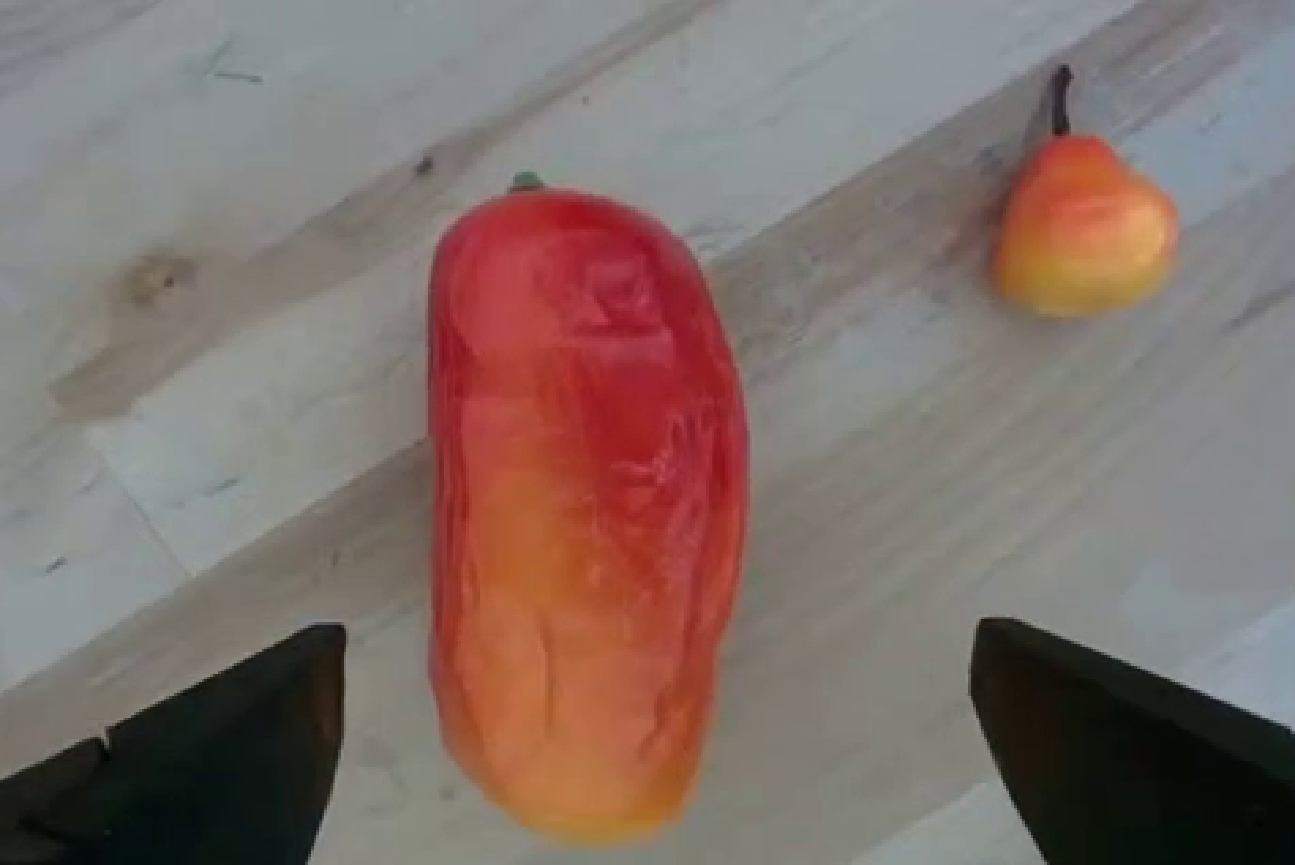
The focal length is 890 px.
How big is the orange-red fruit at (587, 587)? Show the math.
Real span ≈ 11.0 cm
Endpoints: (587, 197), (587, 841)
Span in the image = 841 - 197 = 644 px
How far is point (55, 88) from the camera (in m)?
0.17
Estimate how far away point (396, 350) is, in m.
0.18
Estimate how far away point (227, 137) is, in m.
0.17
